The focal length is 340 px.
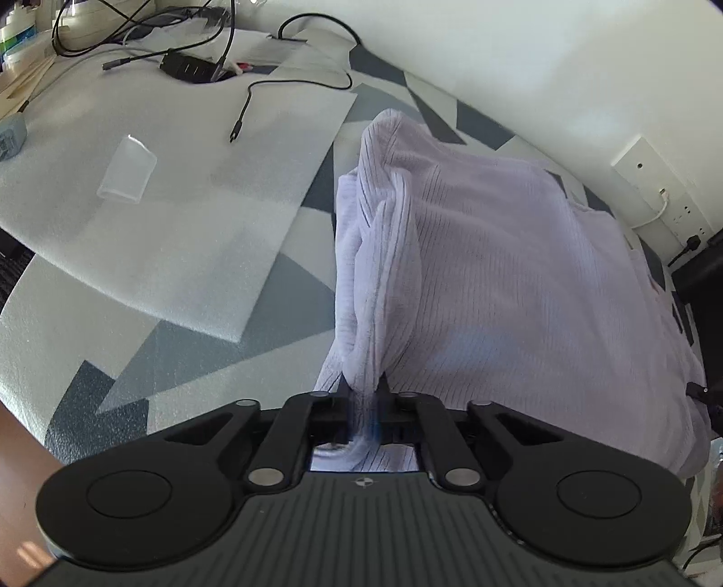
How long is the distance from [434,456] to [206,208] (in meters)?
0.224

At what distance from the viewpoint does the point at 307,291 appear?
8.40 inches

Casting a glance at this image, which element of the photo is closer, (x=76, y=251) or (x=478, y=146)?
(x=76, y=251)

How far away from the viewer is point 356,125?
32.6 centimetres

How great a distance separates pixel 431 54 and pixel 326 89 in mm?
207

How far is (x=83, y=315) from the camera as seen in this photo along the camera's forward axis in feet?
0.511

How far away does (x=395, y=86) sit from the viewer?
406 mm

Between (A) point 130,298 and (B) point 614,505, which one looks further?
(A) point 130,298

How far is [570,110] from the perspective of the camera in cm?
40.6

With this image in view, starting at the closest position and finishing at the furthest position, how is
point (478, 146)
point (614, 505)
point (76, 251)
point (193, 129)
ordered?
point (614, 505) < point (76, 251) < point (193, 129) < point (478, 146)

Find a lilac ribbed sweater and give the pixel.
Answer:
(520, 280)

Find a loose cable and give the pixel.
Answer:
(291, 81)

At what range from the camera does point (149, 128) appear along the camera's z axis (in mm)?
225

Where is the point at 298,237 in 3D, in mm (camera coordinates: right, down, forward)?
(-46, -43, 232)

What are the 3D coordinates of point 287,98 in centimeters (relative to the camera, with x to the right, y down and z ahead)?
(-8.3, -22.1, 32.0)

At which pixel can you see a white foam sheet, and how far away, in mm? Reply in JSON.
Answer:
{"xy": [158, 203], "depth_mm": 206}

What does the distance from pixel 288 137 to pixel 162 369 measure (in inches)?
9.06

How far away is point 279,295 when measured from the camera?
0.677 ft

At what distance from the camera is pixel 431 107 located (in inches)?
16.05

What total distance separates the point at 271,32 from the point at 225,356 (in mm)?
540
